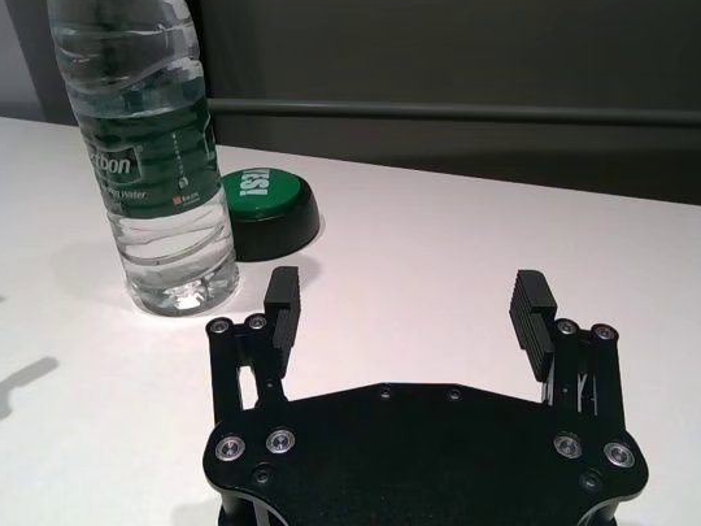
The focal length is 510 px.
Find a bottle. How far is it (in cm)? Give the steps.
Location: (120, 18)
Endpoints: (77, 118), (204, 92)
Size in the image = √((204 - 77)² + (118 - 92)²) = 130 px
Actual size ≈ 5.9 cm
Depth = focal length · actual size / size in the image = 510 · 5.9 / 130 = 23.1 cm
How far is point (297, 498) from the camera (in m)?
0.092
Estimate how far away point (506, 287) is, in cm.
31.7
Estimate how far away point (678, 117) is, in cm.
70.0
